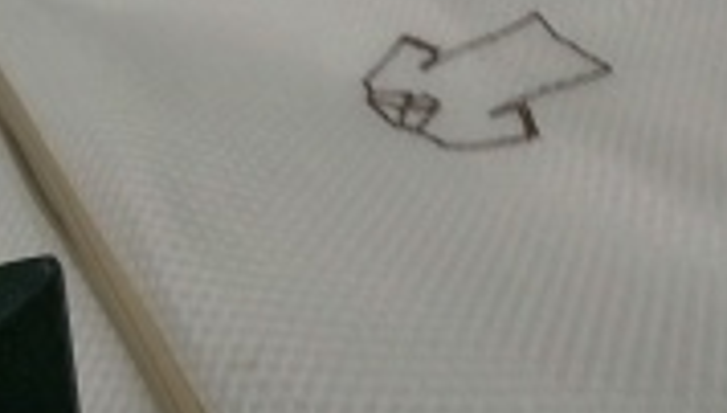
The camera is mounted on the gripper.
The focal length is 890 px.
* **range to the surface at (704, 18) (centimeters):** 26.1
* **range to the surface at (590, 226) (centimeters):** 20.3
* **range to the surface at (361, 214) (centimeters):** 21.1
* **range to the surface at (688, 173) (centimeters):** 21.4
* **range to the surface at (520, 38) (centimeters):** 26.0
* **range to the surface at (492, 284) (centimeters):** 19.1
